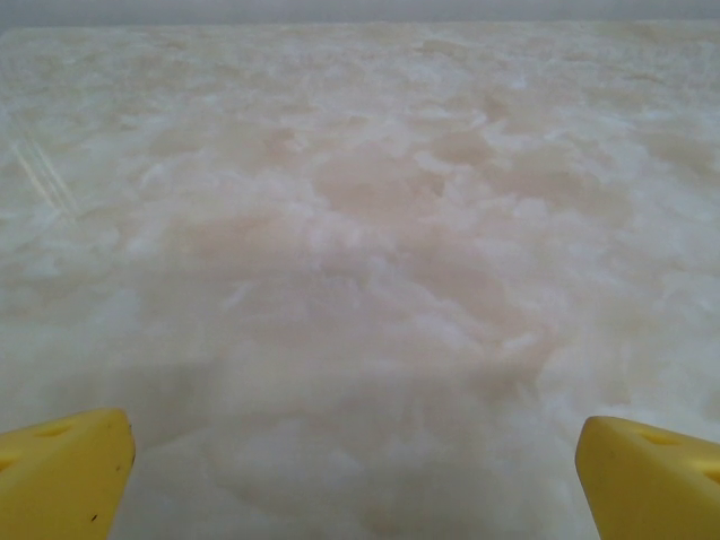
### Which of the point at column 163, row 174 or the point at column 166, row 423 is the shorter distance from the camera?
point at column 166, row 423

### Which of the point at column 560, row 371 or the point at column 595, row 61 is the shorter distance from the camera?
point at column 560, row 371

### Which of the point at column 662, row 45 or the point at column 623, row 193 is the shorter distance from the camera?
point at column 623, row 193

